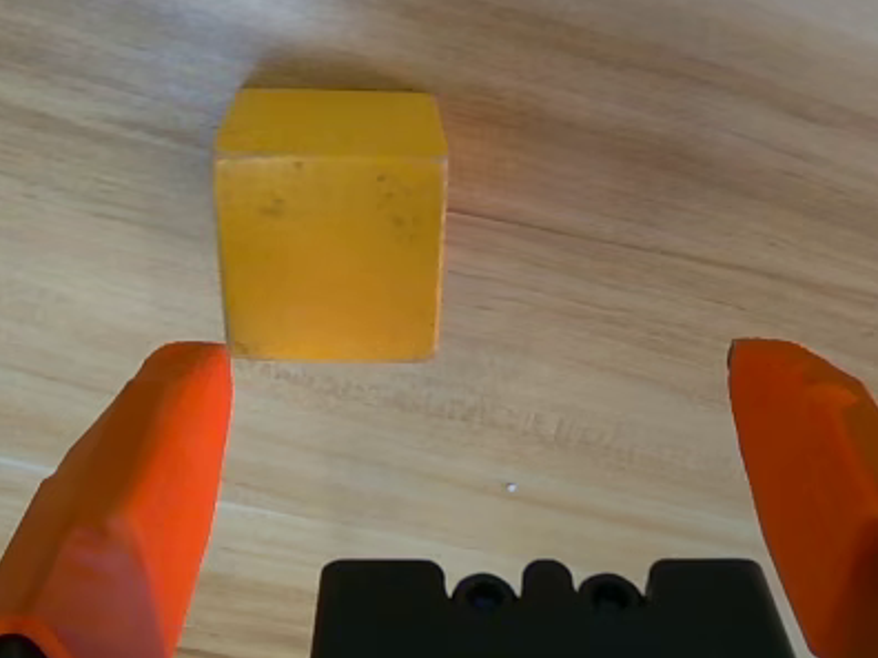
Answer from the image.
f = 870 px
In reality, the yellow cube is 0.038 m wide.
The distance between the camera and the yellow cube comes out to 0.143 m.
